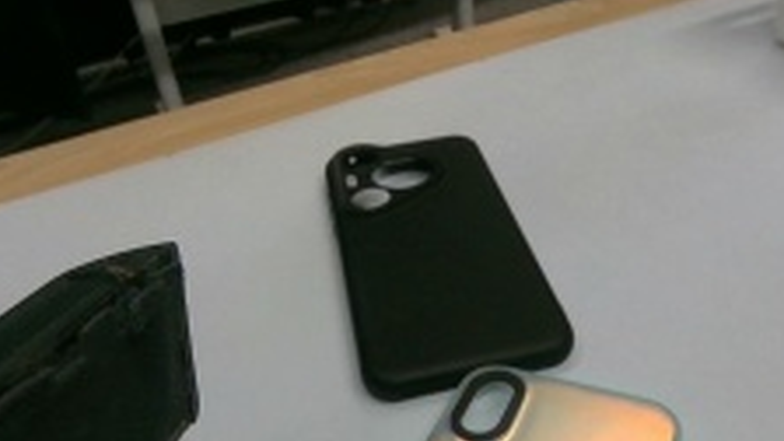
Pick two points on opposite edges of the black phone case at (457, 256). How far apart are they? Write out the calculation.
Actual size ≈ 7.5 cm
Opposite edges: (343, 279), (525, 243)
Size in pixels = √((525 - 343)² + (279 - 243)²) = 186 px
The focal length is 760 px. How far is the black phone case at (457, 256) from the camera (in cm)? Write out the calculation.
Depth = focal length · actual size / size in pixels = 760 · 7.5 / 186 = 30.6 cm
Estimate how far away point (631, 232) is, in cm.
33.7
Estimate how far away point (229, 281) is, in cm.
31.9
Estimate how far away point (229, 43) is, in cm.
215.7
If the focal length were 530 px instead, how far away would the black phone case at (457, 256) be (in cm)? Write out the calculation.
Depth = focal length · actual size / size in pixels = 530 · 7.5 / 186 = 21.4 cm
